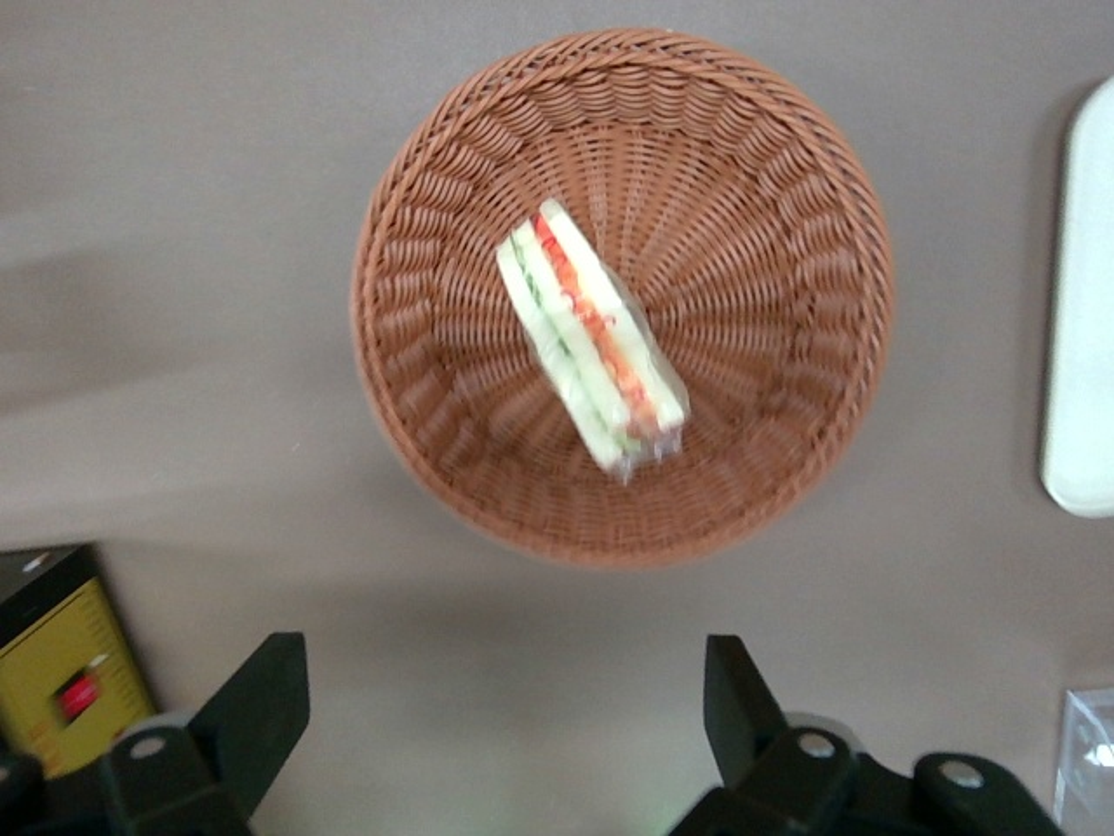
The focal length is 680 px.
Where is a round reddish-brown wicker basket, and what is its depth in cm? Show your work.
Position in the image: (784, 260)
Edge pixels: (357, 264), (887, 330)
Span in pixels = sqrt((887 - 357)**2 + (330 - 264)**2) = 534 px
Actual span ~ 28.5 cm
Depth = focal length * actual span / span in pixels = 680 * 28.5 / 534 = 36.3 cm
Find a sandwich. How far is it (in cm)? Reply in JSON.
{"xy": [592, 340], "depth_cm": 32.7}
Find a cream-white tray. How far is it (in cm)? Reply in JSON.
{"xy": [1083, 312], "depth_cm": 40.6}
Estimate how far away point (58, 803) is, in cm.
9.8
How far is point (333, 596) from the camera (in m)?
0.494
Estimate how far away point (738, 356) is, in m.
0.410
